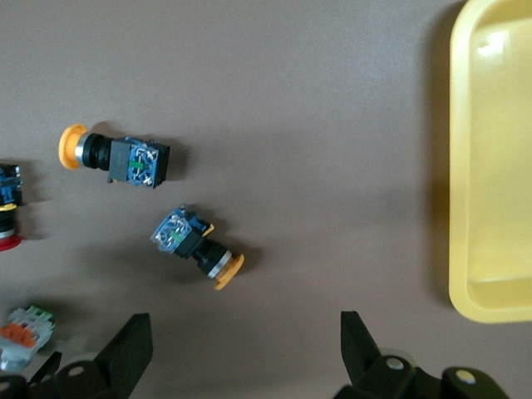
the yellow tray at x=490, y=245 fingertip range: 24cm.
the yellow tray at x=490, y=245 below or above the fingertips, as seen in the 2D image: Above.
